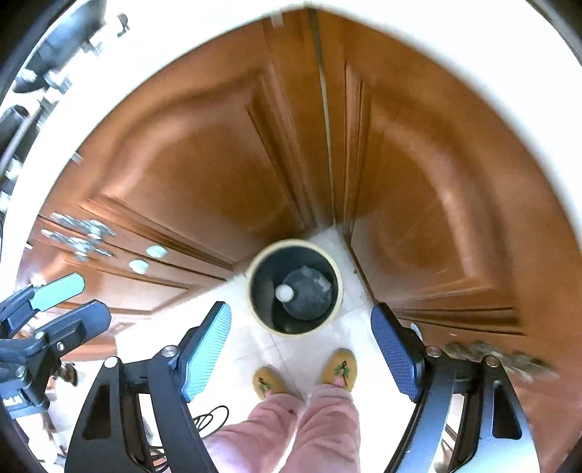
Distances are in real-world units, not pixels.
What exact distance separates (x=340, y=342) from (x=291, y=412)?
0.280 meters

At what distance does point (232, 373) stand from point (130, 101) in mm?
835

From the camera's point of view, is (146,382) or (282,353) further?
(282,353)

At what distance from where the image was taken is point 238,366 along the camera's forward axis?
27.86 inches

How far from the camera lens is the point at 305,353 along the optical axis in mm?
691

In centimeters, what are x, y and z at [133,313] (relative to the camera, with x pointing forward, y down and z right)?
(65.0, 25.5, -62.3)

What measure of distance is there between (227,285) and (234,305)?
77mm

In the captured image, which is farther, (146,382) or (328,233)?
(328,233)

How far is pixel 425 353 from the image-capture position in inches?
2.73

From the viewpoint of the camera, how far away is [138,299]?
0.573 metres

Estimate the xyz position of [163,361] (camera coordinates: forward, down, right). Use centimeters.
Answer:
(6.7, 4.4, -5.2)

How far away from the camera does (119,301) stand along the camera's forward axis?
0.506 m

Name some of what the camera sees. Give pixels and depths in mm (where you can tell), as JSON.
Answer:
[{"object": "pale cap", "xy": [284, 293], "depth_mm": 694}, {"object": "cream-rimmed round bin", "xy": [338, 280]}]

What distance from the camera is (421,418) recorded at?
44 millimetres

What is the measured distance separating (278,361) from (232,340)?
18.6 centimetres

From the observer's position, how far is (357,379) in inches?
25.13

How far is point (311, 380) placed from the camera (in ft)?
2.171
